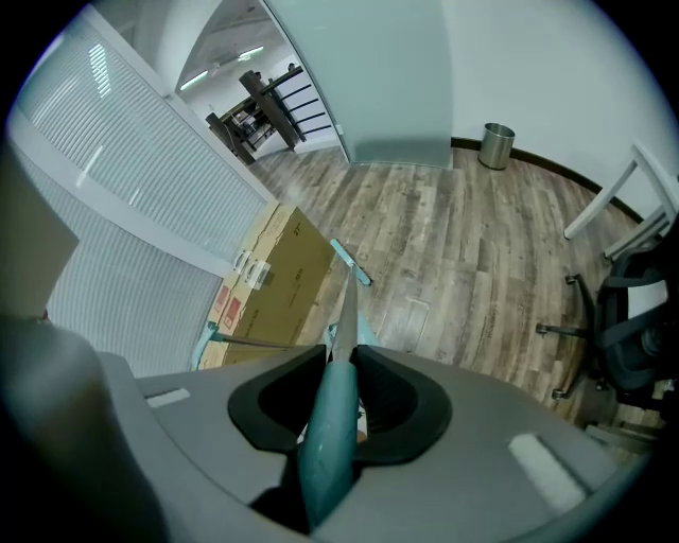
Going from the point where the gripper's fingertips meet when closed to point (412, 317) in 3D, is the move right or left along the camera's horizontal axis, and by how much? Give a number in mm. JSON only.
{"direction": "right", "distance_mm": 353}

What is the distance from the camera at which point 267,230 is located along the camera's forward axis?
26.79 inches

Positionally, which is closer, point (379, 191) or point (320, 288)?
point (320, 288)

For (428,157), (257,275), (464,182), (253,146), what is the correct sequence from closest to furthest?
(257,275), (464,182), (428,157), (253,146)

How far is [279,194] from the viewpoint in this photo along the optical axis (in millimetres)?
1666

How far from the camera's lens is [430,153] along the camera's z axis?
958 mm

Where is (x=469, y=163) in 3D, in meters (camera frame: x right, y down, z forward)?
(1.004, -0.828, 0.928)

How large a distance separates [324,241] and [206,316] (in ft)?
2.507

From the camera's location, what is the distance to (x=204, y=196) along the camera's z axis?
0.542 meters

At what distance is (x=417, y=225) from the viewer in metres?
0.912

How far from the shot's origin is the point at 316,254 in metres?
0.882

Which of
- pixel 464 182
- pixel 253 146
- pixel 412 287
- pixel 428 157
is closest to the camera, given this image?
pixel 412 287

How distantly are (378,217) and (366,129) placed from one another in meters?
0.765

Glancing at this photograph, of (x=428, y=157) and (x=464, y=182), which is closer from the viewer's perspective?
(x=464, y=182)

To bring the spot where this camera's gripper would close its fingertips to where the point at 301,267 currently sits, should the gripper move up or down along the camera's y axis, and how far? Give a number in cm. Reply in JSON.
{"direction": "up", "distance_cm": 5.5}

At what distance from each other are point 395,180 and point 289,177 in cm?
131.9

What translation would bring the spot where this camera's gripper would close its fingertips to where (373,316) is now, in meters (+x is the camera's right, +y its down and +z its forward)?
(0.171, 0.203, 0.704)

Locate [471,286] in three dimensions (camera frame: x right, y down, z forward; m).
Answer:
(0.651, 0.095, 0.676)

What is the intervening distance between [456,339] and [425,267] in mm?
396

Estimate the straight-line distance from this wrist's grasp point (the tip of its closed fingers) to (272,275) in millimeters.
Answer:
615

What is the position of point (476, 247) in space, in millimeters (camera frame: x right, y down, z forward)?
(744, -114, 728)

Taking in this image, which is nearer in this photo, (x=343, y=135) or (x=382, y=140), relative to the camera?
(x=382, y=140)

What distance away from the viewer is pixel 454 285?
0.713 m

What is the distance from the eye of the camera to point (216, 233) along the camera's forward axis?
0.641 m

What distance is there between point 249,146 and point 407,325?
443.1 cm

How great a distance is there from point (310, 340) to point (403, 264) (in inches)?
27.54

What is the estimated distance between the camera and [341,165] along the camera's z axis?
1.448m
